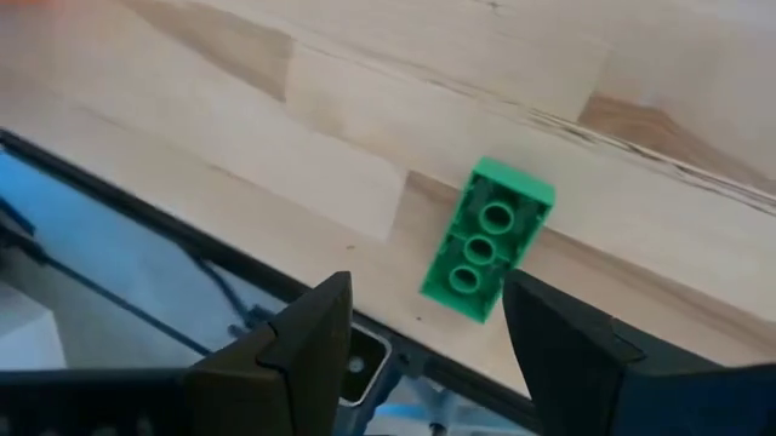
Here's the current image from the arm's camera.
the depth at the green block? 5.8 in
Could you tell me the width of the green block? 1.2 in
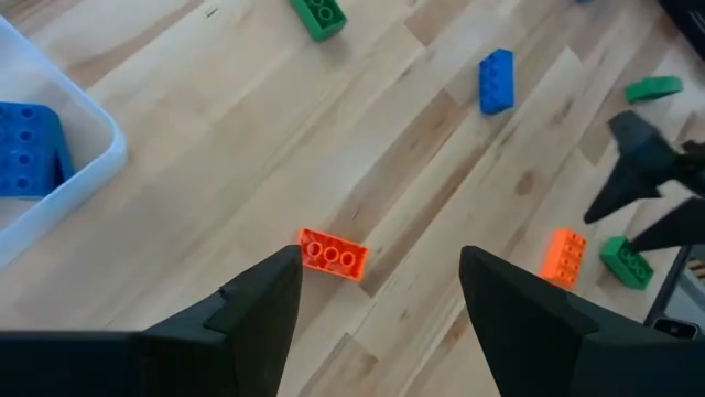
the depth at the red-orange block at <334, 255>? 12.7 in
Could you tell me the width of the blue block at <498, 64>? 1.4 in
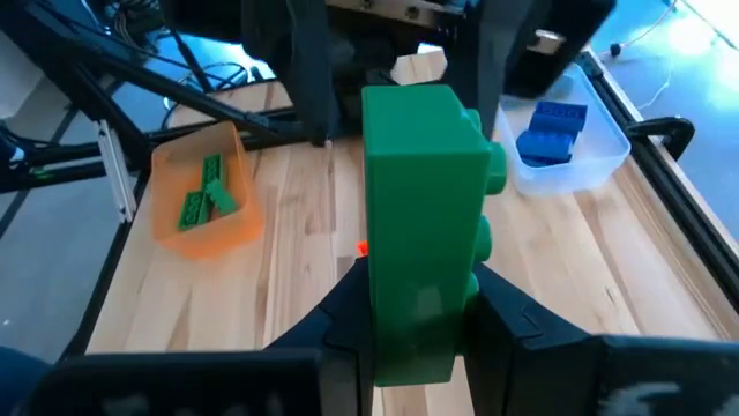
the depth at the blue block at <558, 116>? 19.7 in
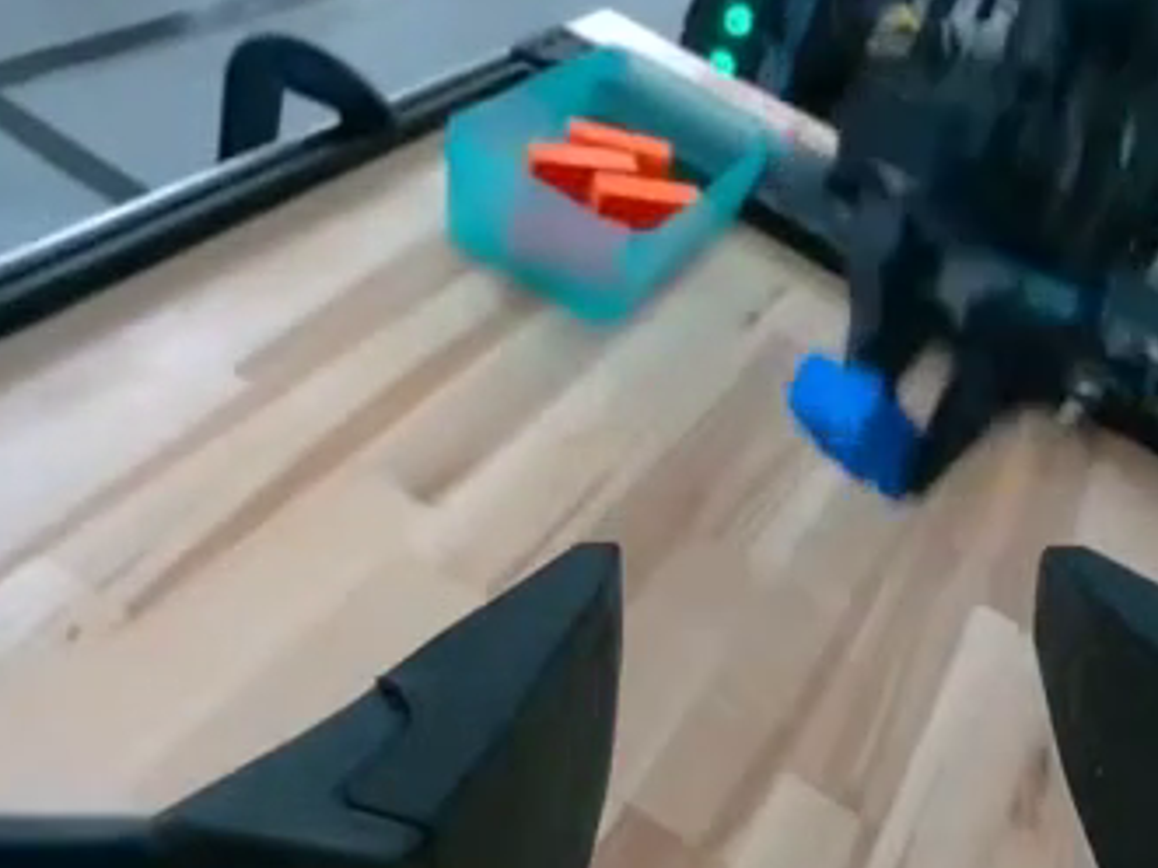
the depth at the blue block? 14.7 in
